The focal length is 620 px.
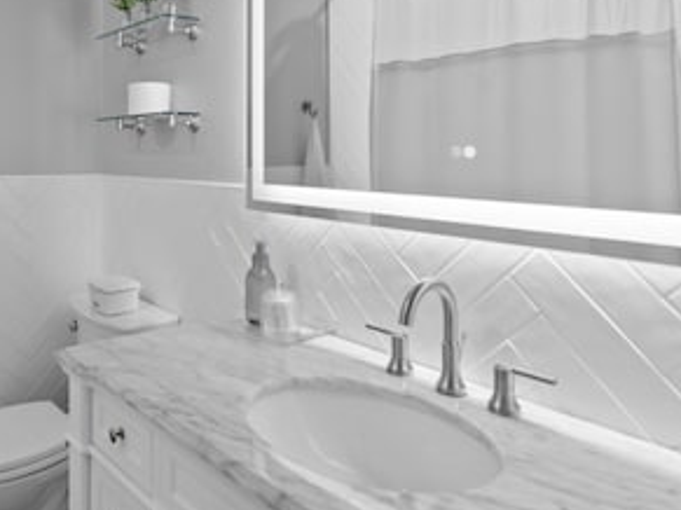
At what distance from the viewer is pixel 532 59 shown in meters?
1.08

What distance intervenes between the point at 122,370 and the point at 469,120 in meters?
0.78

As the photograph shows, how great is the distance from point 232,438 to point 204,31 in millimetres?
1205

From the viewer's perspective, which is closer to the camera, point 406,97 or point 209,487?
point 209,487

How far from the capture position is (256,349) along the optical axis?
51.8 inches

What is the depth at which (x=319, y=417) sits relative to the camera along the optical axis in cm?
117

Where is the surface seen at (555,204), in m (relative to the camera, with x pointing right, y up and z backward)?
(0.32, 0.09, -1.08)

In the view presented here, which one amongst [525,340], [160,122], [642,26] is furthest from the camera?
[160,122]

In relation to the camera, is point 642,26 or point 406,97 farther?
point 406,97

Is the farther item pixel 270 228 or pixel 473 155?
pixel 270 228

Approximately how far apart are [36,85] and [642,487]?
199 cm

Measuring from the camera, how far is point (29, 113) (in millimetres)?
1983

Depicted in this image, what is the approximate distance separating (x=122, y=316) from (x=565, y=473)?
4.33ft

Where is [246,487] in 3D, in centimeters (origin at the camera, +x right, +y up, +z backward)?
(-13, -30, -84)

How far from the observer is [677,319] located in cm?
99

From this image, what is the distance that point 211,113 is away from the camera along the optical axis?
1693 mm

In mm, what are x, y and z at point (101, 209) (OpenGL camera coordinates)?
(-893, 165, -2190)

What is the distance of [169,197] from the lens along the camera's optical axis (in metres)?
1.86

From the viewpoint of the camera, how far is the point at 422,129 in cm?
124

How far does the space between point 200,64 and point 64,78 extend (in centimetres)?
70

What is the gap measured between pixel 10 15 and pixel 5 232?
30.2 inches

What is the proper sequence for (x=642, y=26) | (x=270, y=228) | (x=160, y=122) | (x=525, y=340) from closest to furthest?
(x=642, y=26)
(x=525, y=340)
(x=270, y=228)
(x=160, y=122)
